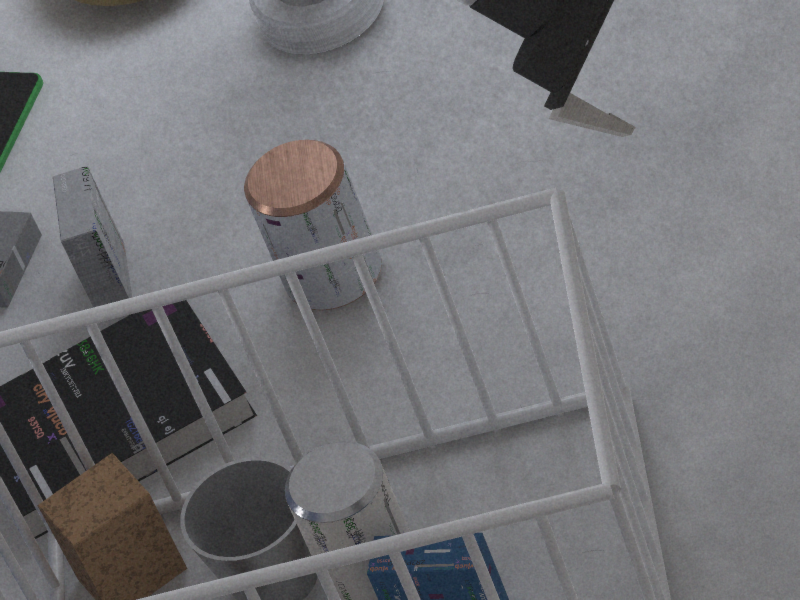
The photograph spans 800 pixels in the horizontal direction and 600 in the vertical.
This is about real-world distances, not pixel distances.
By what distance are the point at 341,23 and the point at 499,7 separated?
1.569 feet

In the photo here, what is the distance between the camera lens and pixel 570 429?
92.21 inches

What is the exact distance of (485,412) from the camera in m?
2.34

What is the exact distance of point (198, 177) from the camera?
102.64 inches

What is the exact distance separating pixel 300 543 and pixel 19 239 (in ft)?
1.43

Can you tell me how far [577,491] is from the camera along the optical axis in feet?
6.65

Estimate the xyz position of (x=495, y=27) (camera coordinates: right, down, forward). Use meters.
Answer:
(0.074, -0.210, 2.631)

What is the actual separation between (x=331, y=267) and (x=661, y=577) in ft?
1.22

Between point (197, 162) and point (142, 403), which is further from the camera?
point (197, 162)

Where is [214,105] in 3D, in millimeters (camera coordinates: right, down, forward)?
(-144, -152, 2656)

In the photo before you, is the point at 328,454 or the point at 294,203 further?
the point at 294,203

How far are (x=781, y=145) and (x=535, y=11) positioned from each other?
1.165ft

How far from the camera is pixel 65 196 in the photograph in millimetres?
2500

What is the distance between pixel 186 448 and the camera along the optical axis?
7.932 ft

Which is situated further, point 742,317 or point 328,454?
point 742,317

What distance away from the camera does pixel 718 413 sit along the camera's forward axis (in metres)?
2.32

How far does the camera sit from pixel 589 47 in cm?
220.0
